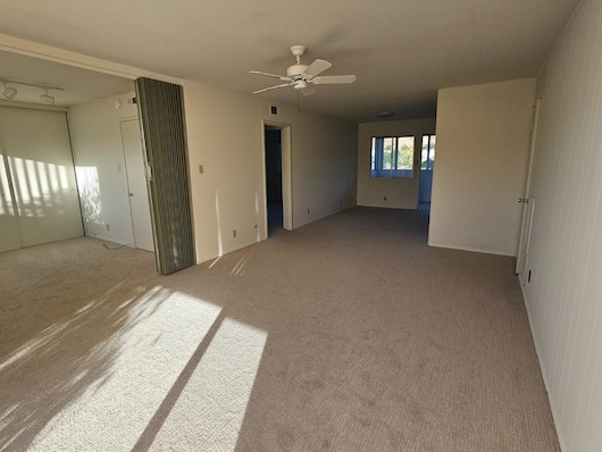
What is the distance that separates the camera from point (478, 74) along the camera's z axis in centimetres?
389

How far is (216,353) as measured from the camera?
237 cm

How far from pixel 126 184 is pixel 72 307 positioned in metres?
2.48

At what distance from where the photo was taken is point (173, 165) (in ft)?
12.9

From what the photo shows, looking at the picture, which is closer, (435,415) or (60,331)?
(435,415)

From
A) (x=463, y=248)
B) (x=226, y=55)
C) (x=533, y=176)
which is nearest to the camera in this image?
(x=226, y=55)

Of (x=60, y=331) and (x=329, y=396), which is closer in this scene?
(x=329, y=396)

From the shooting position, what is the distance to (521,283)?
352 centimetres

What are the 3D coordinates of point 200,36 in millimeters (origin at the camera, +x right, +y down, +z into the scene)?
(-845, -1587, 2577)

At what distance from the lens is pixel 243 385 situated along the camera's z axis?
2.04 metres

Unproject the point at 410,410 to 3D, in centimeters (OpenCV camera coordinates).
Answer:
(63, 107, 184)

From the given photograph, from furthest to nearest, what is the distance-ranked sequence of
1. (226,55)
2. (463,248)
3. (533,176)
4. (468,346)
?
(463,248), (533,176), (226,55), (468,346)

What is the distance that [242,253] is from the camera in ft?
15.9

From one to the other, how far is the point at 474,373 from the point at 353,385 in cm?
83

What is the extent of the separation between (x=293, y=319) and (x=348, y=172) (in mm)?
6250

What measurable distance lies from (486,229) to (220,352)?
4226mm

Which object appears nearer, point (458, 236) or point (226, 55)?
point (226, 55)

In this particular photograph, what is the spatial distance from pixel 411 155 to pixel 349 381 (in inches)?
294

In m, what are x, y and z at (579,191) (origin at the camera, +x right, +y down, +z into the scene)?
(1.55, -0.19, 1.77)

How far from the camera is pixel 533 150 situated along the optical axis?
12.3 ft

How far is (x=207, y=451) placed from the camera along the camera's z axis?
158cm

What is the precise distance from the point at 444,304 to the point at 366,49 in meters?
2.57

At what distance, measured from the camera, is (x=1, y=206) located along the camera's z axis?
16.2 ft
